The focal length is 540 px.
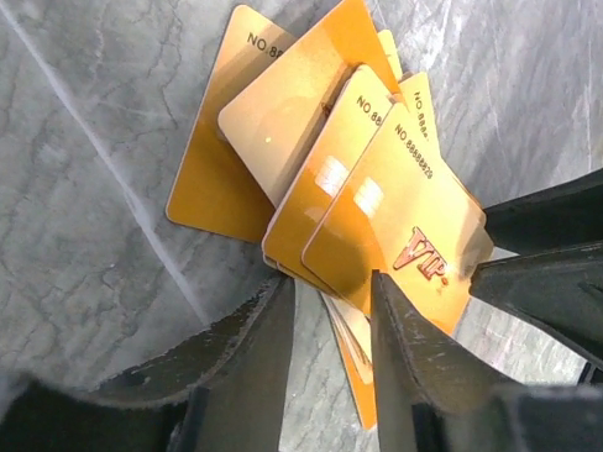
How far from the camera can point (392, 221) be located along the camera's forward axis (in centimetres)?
15.8

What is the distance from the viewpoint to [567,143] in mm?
261

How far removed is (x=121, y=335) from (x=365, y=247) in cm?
6.7

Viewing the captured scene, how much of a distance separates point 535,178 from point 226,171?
0.172 m

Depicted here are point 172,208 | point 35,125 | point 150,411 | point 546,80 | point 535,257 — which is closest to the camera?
point 150,411

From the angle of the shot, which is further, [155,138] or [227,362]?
[155,138]

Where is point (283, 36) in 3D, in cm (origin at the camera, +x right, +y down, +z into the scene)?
(-0.4, -4.8, 13.5)

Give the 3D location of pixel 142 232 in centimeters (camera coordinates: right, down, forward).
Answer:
(-3.5, 0.1, 12.4)

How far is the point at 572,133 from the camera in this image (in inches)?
10.29

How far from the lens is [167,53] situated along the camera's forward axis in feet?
0.388

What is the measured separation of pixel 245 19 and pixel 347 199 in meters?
0.052

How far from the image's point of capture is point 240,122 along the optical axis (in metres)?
0.123

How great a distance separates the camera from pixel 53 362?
118 millimetres

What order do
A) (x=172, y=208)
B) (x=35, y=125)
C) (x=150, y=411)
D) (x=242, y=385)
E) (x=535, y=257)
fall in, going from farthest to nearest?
(x=535, y=257) → (x=172, y=208) → (x=35, y=125) → (x=242, y=385) → (x=150, y=411)

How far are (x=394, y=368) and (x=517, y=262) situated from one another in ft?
0.368

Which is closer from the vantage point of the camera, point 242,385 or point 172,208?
point 242,385

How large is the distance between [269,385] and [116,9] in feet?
0.263

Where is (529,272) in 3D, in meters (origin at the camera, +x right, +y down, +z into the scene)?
(0.076, 0.015, 0.171)

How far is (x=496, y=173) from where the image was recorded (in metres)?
0.220

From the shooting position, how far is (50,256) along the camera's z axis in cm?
11.2

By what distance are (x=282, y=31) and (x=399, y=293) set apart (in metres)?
0.071

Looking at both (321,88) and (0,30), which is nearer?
(0,30)

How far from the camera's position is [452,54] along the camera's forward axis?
0.183 meters
